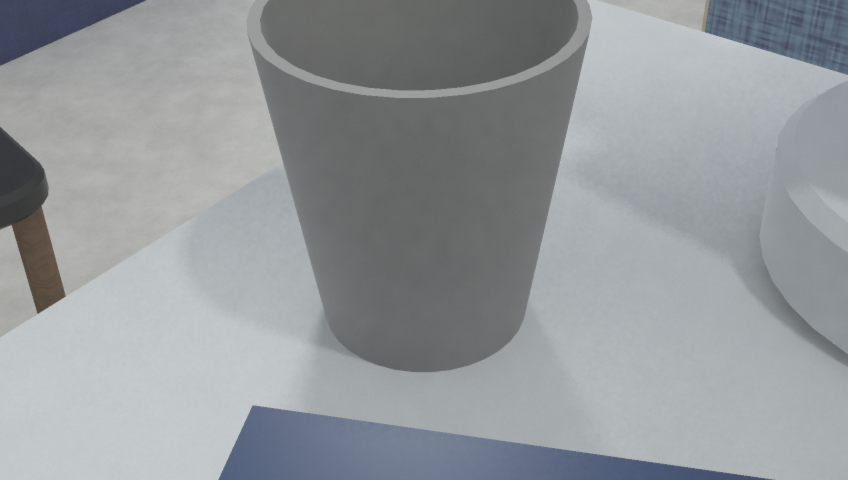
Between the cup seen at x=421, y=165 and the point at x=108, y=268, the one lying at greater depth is the point at x=108, y=268.
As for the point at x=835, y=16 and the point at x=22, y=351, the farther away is the point at x=835, y=16.
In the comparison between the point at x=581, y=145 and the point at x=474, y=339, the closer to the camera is the point at x=474, y=339.
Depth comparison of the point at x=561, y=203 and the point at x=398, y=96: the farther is the point at x=561, y=203.
